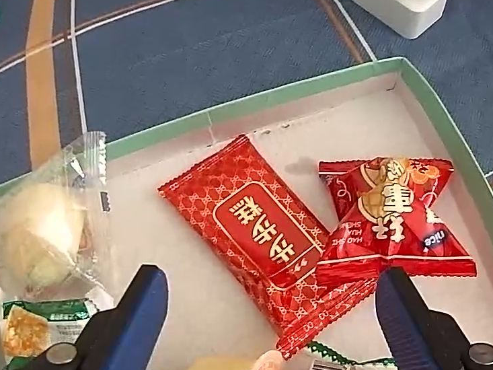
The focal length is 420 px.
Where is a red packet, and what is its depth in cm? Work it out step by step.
Pixel: (232, 198)
Endpoints: (230, 268), (307, 208)
Apparent size = √((307 - 230)² + (268 - 208)²) = 98 px
Physical size ≈ 5.1 cm
Depth = focal length × physical size / apparent size = 420 × 5.1 / 98 = 21.9 cm
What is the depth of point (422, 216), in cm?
17.3
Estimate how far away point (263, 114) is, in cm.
24.2
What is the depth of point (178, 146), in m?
0.24
